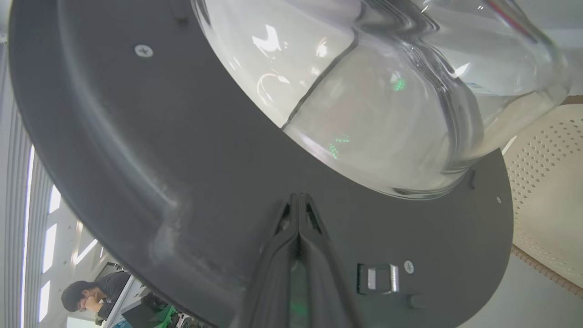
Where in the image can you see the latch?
[380,278]

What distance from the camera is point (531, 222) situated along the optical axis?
0.384 metres
